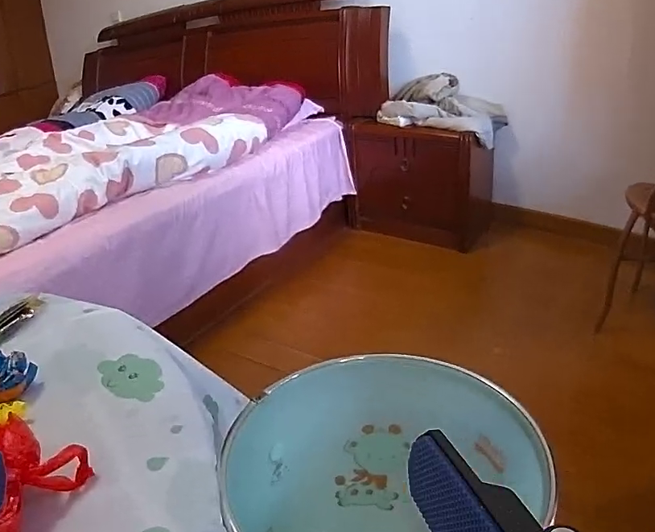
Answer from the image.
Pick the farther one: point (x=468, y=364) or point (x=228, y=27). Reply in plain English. Point (x=228, y=27) is more distant.
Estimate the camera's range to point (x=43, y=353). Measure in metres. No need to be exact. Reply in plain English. Approximately 0.4 m.
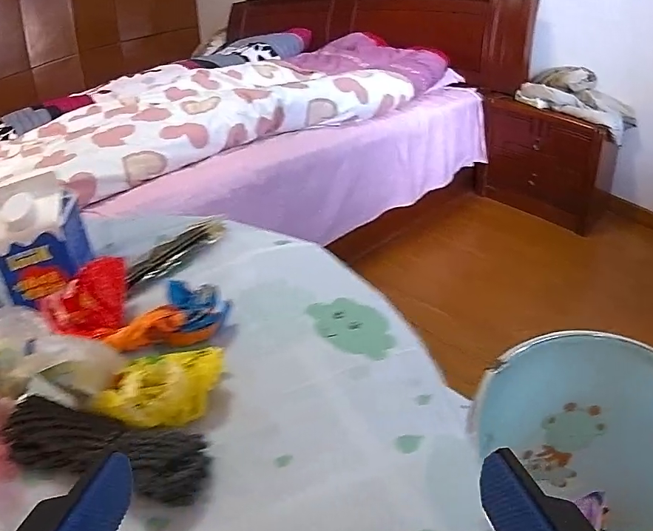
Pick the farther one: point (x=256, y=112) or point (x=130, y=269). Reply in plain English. Point (x=256, y=112) is more distant.
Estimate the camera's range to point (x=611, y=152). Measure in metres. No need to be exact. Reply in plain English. Approximately 1.6 m.
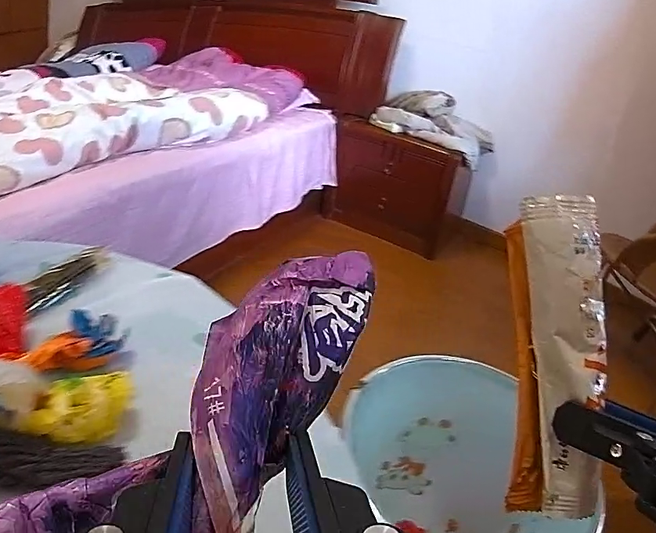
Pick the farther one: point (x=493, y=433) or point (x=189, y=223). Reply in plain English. Point (x=189, y=223) is more distant.
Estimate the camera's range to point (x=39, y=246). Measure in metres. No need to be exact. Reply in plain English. Approximately 0.4 m.
